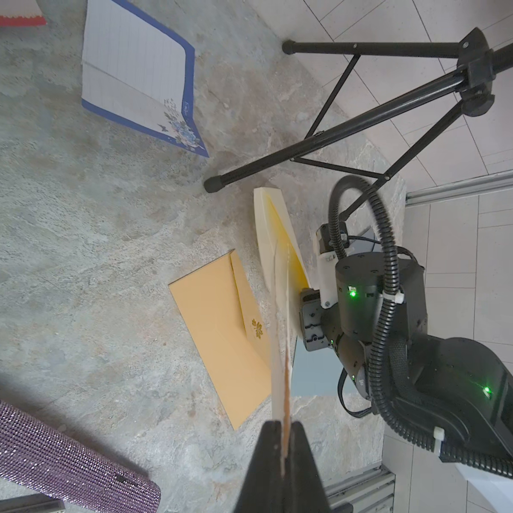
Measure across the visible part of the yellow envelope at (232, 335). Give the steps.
Actual size ≈ 21.6 cm
Edge pixels: (201, 267), (262, 401)
Size in pixels = √((262 - 201)² + (401 - 267)²) = 147 px
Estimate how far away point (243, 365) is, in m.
0.420
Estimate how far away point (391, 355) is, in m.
0.245
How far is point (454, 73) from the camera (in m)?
0.284
